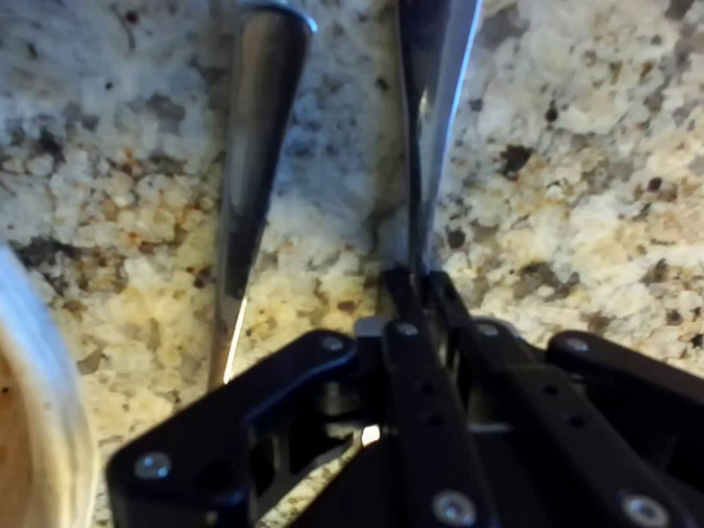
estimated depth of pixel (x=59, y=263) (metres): 0.153
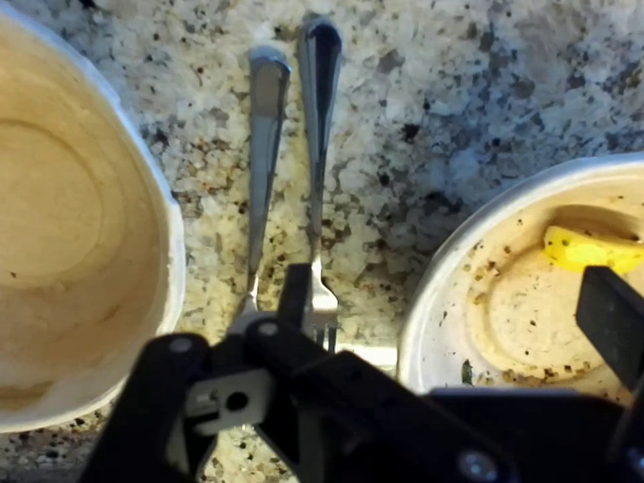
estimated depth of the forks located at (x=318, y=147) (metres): 0.258
